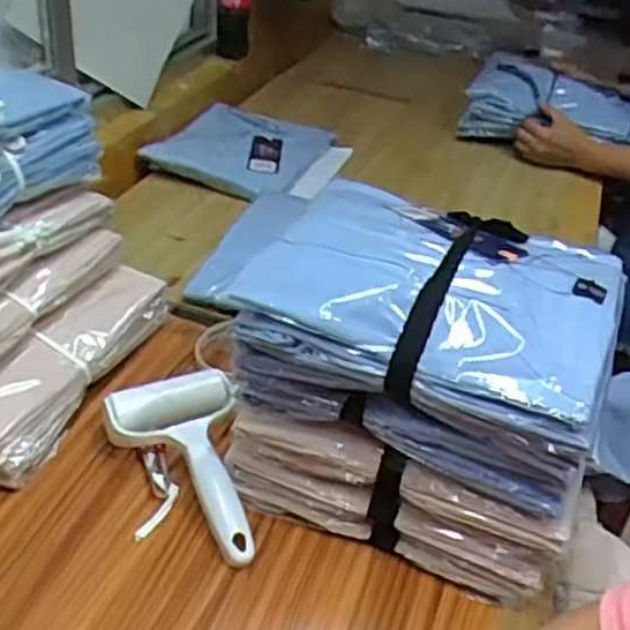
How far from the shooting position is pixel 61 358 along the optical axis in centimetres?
69.4

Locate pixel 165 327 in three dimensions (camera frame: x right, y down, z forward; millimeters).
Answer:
(-161, 13, 827)

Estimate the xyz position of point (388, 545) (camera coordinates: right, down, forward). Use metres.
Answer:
(0.058, 0.182, 0.619)

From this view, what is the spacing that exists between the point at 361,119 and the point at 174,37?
36.6 cm

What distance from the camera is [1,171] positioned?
61.6 cm

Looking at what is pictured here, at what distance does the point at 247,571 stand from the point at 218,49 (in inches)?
39.09

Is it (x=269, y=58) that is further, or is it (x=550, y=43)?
(x=550, y=43)

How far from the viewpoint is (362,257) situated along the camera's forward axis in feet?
1.85

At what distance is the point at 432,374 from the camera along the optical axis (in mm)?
514

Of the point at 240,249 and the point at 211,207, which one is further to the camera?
the point at 211,207

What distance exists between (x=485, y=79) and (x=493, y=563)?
86.8 cm

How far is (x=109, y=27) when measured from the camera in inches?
48.71

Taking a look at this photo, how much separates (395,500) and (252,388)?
5.35 inches

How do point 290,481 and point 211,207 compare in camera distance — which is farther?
point 211,207

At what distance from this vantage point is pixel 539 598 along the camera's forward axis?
57.8 centimetres

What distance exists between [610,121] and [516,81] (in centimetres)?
15.8

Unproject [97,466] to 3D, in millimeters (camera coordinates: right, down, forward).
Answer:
(-186, 130, 659)

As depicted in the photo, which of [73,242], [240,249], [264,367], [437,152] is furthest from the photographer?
[437,152]

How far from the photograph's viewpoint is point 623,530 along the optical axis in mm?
1061

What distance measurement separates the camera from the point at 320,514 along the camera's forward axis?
62.3cm

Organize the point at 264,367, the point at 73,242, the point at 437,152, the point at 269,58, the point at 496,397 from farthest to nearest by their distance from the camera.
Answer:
the point at 269,58, the point at 437,152, the point at 73,242, the point at 264,367, the point at 496,397

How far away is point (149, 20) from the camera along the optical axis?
1215mm

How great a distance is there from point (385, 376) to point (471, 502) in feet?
0.37
